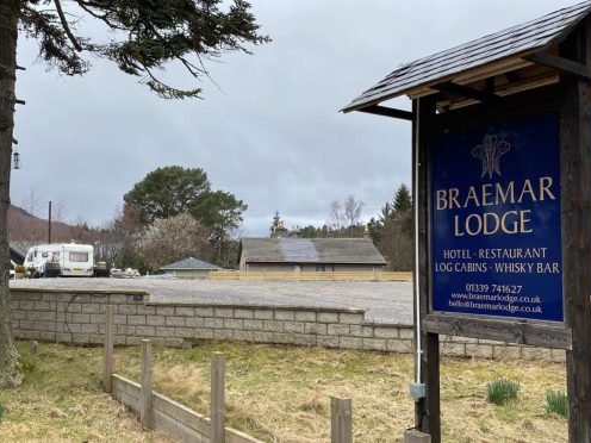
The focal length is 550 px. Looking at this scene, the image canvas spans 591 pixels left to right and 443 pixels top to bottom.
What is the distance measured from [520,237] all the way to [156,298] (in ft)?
35.6

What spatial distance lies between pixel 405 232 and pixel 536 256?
2175 inches

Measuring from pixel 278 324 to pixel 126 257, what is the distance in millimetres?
53254

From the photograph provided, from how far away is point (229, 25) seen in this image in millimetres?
8076

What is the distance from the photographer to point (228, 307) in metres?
8.93

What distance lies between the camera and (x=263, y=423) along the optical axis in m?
5.19

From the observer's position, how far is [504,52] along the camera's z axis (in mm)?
2874

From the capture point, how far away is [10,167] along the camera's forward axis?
24.2 feet

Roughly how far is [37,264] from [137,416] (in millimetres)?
29631

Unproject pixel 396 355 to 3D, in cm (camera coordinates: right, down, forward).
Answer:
(145, 194, 796)

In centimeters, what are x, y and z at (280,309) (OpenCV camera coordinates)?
(-24, 138, 867)

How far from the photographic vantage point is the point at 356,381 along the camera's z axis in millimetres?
6840

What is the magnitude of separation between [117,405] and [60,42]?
242 inches

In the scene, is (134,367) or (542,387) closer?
(542,387)

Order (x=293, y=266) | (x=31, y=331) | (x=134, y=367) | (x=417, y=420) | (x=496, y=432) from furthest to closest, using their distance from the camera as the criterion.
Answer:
(x=293, y=266)
(x=31, y=331)
(x=134, y=367)
(x=496, y=432)
(x=417, y=420)

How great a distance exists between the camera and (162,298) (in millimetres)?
13189

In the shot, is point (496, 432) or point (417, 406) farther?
point (496, 432)

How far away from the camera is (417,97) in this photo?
12.4 ft

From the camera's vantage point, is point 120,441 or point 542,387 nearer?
point 120,441

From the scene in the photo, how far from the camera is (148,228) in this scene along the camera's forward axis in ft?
191

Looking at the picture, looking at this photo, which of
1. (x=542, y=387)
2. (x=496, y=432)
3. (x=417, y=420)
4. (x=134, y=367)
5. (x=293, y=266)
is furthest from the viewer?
(x=293, y=266)

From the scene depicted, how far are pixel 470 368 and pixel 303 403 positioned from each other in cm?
266

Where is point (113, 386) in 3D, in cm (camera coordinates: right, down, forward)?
(-218, 198, 653)
